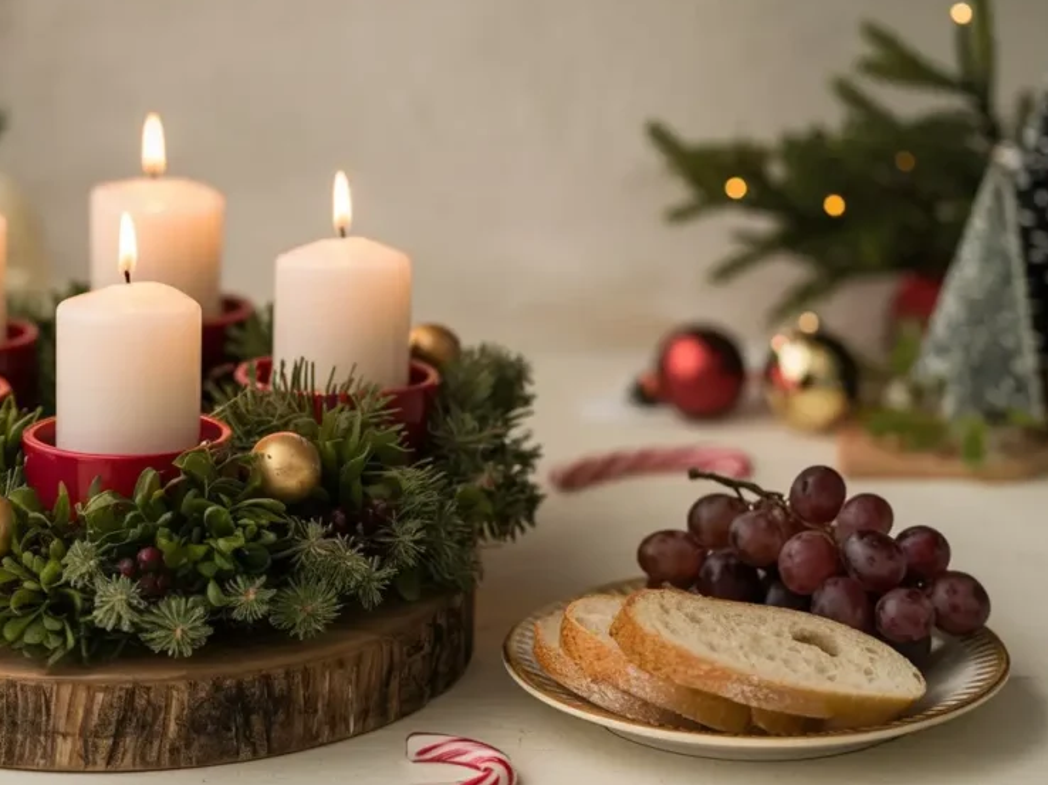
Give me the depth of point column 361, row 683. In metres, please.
1.18 m.

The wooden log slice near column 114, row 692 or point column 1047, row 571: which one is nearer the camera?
The wooden log slice near column 114, row 692.

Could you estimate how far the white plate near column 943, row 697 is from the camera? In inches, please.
46 in.

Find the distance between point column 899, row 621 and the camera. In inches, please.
46 in.

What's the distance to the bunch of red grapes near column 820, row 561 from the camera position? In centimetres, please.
120 cm.

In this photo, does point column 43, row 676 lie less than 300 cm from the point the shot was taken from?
Yes.

